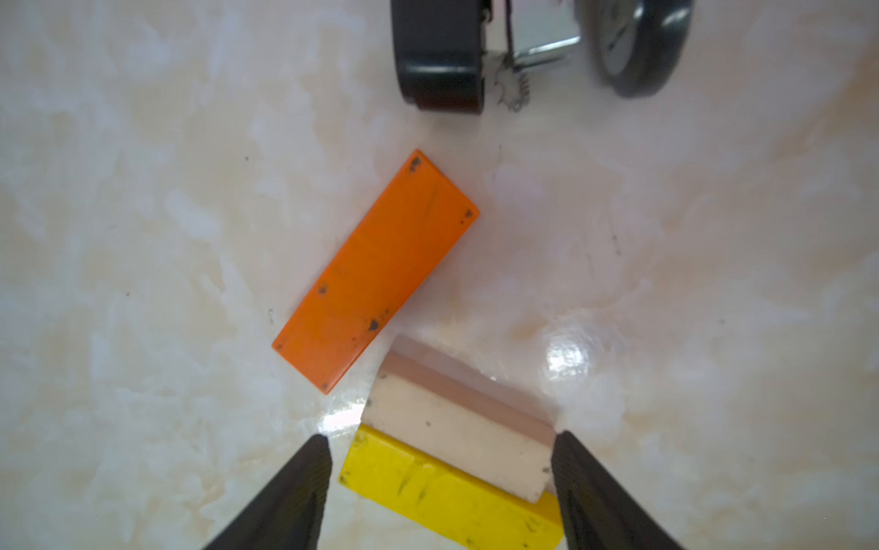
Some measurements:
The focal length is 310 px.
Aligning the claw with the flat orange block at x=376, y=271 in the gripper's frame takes 2.2 cm left and 4.0 cm up.
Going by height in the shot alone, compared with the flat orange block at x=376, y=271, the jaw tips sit lower.
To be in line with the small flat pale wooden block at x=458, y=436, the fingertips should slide 0.8 cm right.
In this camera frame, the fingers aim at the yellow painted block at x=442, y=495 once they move down.
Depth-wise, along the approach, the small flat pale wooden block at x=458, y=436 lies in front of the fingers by 1.7 cm.
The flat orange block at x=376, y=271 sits 5.8 cm from the gripper's fingertips.
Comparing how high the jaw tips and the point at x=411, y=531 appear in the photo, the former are higher.
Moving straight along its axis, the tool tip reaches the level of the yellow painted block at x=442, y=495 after 1.0 cm.
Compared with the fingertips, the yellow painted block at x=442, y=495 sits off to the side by 0.2 cm right.
